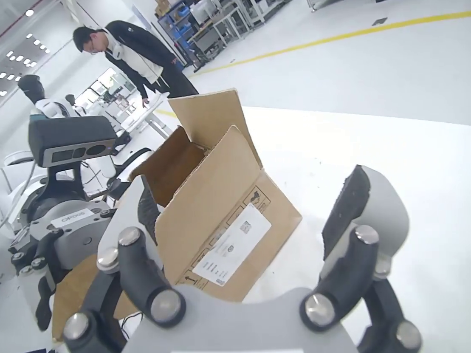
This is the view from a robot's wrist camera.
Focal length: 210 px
1. Can u tell how long the sticker at column 250, row 227 is
Measure in cm. Roughly is fine.
About 13 cm, I think.
2. Of the sticker at column 250, row 227 and the box at column 207, row 175, which sits deeper in the scene?
The sticker is further away.
